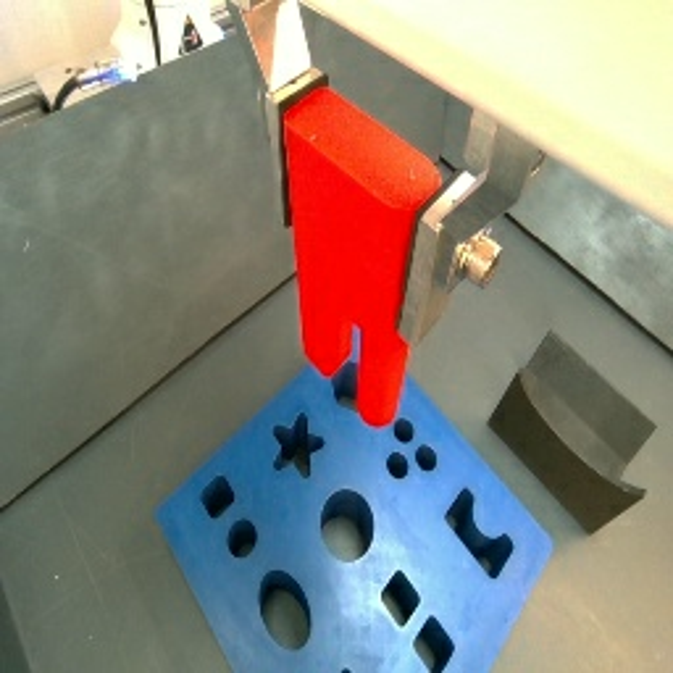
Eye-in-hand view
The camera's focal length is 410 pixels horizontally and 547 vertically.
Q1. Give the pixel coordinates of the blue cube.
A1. Not in view.

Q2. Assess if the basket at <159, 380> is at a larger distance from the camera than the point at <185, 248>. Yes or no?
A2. Basket not found.

